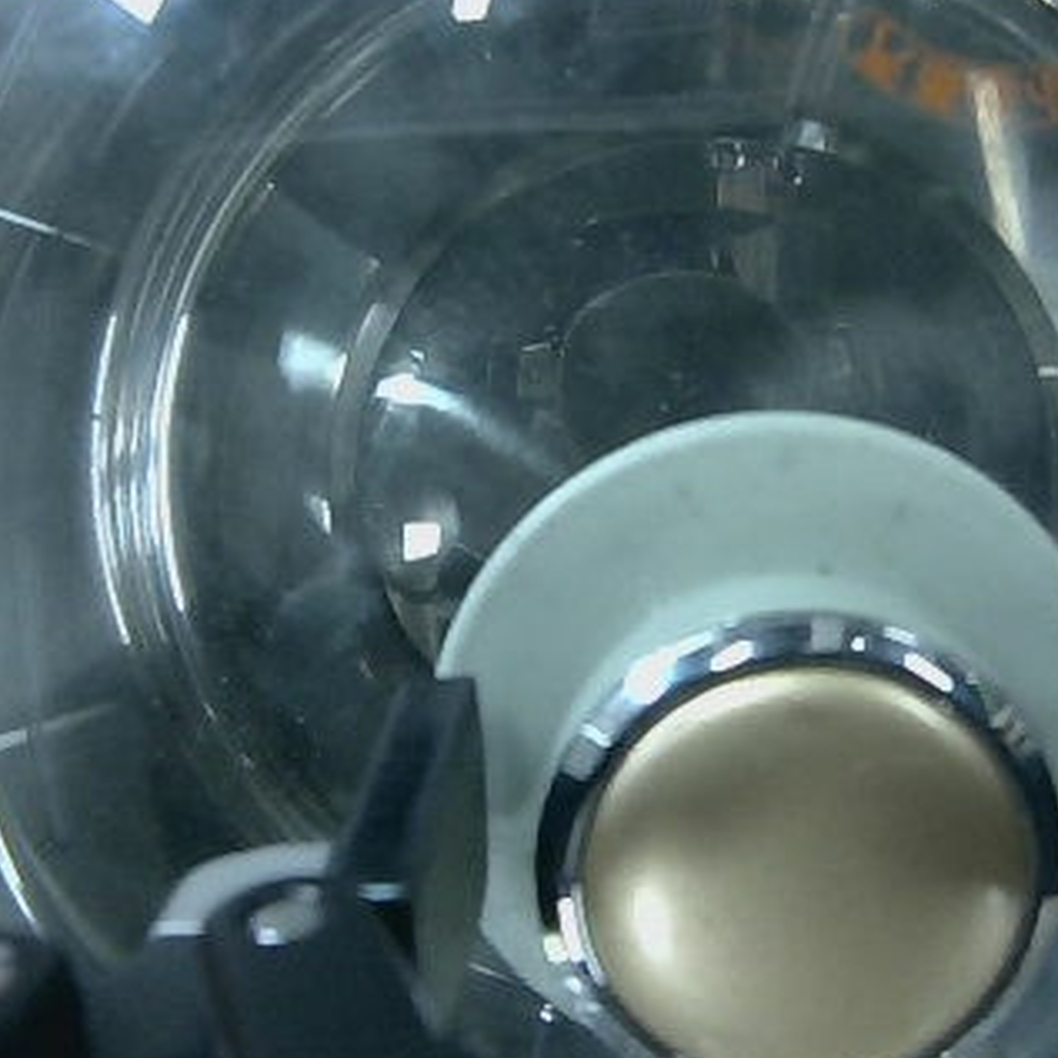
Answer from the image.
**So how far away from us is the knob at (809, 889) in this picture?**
12.9 cm

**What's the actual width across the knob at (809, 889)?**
3.7 cm

